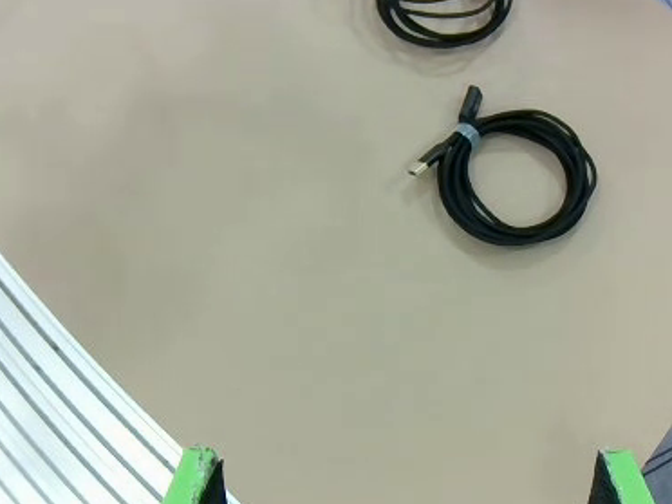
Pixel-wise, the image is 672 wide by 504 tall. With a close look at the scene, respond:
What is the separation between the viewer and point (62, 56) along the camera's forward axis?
57.2 cm

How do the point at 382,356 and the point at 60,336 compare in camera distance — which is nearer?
the point at 382,356

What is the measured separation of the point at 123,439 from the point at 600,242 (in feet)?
1.573

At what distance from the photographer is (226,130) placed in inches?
21.19

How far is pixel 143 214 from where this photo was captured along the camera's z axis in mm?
518

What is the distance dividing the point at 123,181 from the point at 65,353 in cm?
22.0

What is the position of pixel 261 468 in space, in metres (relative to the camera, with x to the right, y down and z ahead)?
(-0.056, 0.156, 0.455)

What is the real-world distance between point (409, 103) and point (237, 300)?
216 millimetres

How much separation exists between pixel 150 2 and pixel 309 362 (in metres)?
0.376

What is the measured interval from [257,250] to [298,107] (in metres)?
0.129

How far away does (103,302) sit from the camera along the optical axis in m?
0.497

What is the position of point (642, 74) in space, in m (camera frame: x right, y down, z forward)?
(0.279, -0.169, 0.545)

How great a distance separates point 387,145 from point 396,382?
19.1cm

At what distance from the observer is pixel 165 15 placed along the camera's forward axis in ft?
1.901

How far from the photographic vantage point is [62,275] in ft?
1.659

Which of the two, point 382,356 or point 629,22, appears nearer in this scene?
point 382,356

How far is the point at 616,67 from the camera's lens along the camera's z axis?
547 mm

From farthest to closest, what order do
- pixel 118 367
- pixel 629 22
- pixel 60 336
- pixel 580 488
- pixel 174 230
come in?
1. pixel 60 336
2. pixel 629 22
3. pixel 174 230
4. pixel 118 367
5. pixel 580 488

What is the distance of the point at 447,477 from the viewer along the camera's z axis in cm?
44.8

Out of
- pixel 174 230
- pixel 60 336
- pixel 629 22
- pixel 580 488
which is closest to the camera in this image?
pixel 580 488

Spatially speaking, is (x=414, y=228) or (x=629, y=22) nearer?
(x=414, y=228)

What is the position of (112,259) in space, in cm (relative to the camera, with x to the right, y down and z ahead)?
(-18.0, 0.4, 50.8)

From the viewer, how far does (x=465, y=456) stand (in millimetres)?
452
